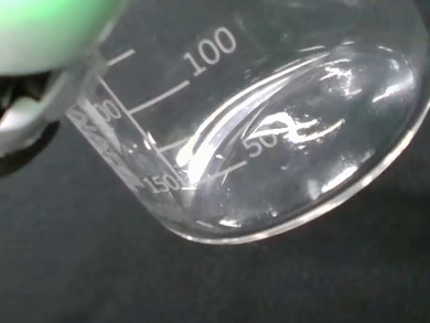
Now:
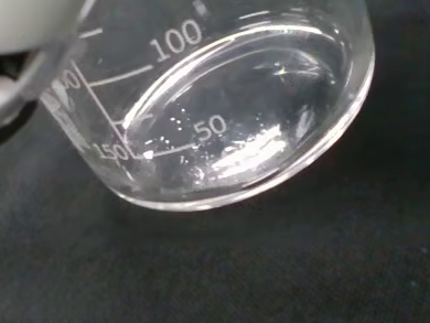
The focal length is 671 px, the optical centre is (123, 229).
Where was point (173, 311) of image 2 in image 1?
out of view
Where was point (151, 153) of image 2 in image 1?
moved
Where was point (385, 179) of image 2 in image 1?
out of view
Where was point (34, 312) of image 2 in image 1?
out of view
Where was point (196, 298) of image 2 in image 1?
out of view
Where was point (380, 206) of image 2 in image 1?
out of view
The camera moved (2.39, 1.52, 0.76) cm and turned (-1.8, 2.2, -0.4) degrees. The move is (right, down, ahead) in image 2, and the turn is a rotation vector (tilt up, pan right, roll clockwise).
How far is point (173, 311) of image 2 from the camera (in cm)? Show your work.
In image 1: out of view, so can't triangulate
Depth by eye ≈ 11.9 cm
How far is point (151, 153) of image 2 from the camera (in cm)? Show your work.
In image 1: it moved, so can't triangulate
Depth by eye ≈ 12.7 cm
